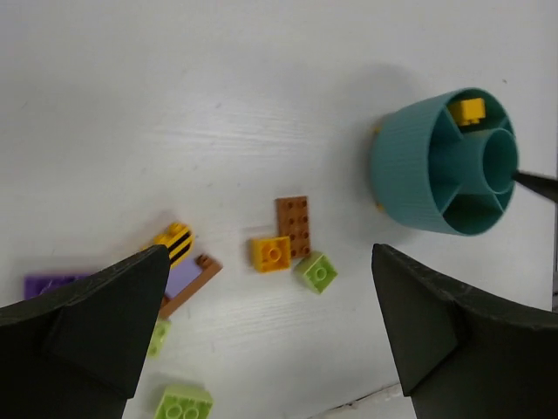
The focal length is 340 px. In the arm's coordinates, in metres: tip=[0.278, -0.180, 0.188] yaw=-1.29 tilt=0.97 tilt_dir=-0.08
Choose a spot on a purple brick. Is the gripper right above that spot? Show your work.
Purple brick: at (183, 274)
Where the gripper would land: (192, 233)
Offset right in the image ≈ -0.007 m
Offset up in the image ≈ -0.033 m
Image right, in the arm's axes = (cos(yaw), sin(yaw)) = (cos(-1.29), sin(-1.29)) = (0.277, -0.961)
Image up, in the arm's axes = (-sin(yaw), cos(yaw)) = (0.961, 0.277)
Move = offset right × image right + offset up × image up = -0.007 × (0.277, -0.961) + (-0.033) × (0.961, 0.277) = (-0.034, -0.002) m
Target = tip + move = (0.278, -0.180) + (-0.034, -0.002) = (0.244, -0.182) m
Distance to move = √((-0.034)² + (-0.002)²) = 0.034 m
Lined up (within 0.02 m)? 0.034 ≥ 0.02, so no
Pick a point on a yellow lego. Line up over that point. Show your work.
Yellow lego: at (270, 252)
Where the gripper would land: (192, 233)
Offset right in the image ≈ 0.080 m
Offset up in the image ≈ -0.023 m
Image right, in the arm's axes = (cos(yaw), sin(yaw)) = (cos(-1.29), sin(-1.29)) = (0.277, -0.961)
Image up, in the arm's axes = (-sin(yaw), cos(yaw)) = (0.961, 0.277)
Move = offset right × image right + offset up × image up = 0.080 × (0.277, -0.961) + (-0.023) × (0.961, 0.277) = (0.000, -0.083) m
Target = tip + move = (0.278, -0.180) + (0.000, -0.083) = (0.278, -0.263) m
Distance to move = √(0.000² + (-0.083)²) = 0.083 m
Lined up already (within 0.02 m)? 0.083 ≥ 0.02, so no
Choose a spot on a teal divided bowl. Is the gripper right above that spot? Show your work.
Teal divided bowl: at (440, 175)
Where the gripper would land: (192, 233)
Offset right in the image ≈ 0.241 m
Offset up in the image ≈ 0.053 m
Image right, in the arm's axes = (cos(yaw), sin(yaw)) = (cos(-1.29), sin(-1.29)) = (0.277, -0.961)
Image up, in the arm's axes = (-sin(yaw), cos(yaw)) = (0.961, 0.277)
Move = offset right × image right + offset up × image up = 0.241 × (0.277, -0.961) + 0.053 × (0.961, 0.277) = (0.118, -0.217) m
Target = tip + move = (0.278, -0.180) + (0.118, -0.217) = (0.396, -0.397) m
Distance to move = √(0.118² + (-0.217)²) = 0.247 m
Lined up (within 0.02 m)? 0.247 ≥ 0.02, so no
